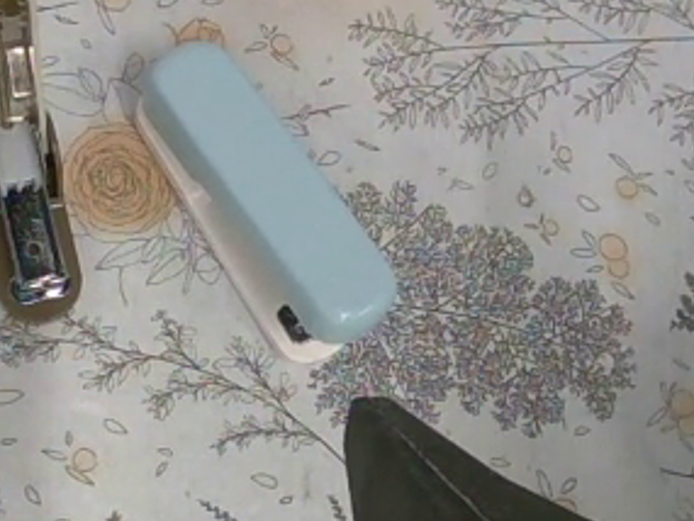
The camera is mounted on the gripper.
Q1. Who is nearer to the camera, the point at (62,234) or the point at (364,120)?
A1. the point at (62,234)

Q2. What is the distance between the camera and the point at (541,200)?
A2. about 393 mm

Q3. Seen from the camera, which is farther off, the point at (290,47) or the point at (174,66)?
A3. the point at (290,47)

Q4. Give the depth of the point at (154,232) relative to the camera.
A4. about 343 mm

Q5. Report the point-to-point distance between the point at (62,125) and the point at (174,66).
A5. about 50 mm

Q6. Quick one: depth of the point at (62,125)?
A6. about 339 mm

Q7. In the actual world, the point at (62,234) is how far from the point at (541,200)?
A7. about 173 mm

